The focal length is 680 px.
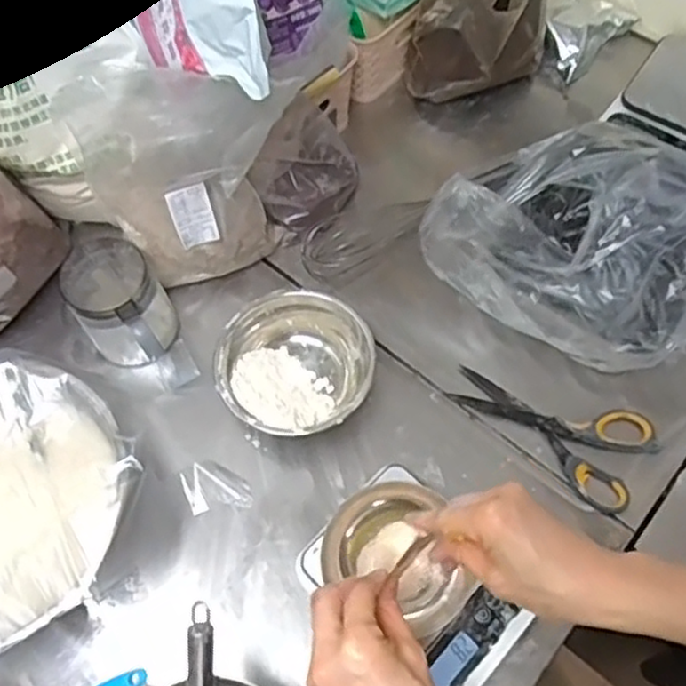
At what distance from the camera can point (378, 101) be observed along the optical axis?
0.864 m

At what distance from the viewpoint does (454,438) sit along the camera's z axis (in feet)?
2.115

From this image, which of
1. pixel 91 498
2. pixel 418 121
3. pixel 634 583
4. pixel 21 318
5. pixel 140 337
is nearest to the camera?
pixel 634 583

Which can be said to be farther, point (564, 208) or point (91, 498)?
point (564, 208)

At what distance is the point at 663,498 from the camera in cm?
62.7

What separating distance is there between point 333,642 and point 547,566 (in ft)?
0.448

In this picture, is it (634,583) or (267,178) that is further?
(267,178)

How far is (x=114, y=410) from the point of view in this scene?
59.1 cm

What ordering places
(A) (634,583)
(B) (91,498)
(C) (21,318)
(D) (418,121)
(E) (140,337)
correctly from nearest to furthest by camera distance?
(A) (634,583), (B) (91,498), (E) (140,337), (C) (21,318), (D) (418,121)

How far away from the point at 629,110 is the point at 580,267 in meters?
0.280

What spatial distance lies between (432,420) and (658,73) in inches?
19.63

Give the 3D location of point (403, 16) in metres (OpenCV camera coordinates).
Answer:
(0.068, -0.366, 0.768)

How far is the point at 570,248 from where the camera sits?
2.130 ft

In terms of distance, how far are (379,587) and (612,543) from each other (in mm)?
264

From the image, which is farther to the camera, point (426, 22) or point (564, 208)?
point (426, 22)

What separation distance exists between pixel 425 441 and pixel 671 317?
256 millimetres

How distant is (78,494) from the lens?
556mm

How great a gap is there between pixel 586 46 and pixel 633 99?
108 millimetres

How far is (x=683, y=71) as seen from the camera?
79.8 cm

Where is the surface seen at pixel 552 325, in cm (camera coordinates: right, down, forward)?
(19.8, -1.6, 64.7)

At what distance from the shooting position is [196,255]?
69.1cm

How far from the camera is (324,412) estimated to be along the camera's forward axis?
25.82 inches

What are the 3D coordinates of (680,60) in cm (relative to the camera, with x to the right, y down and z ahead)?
(39.4, -33.0, 80.0)
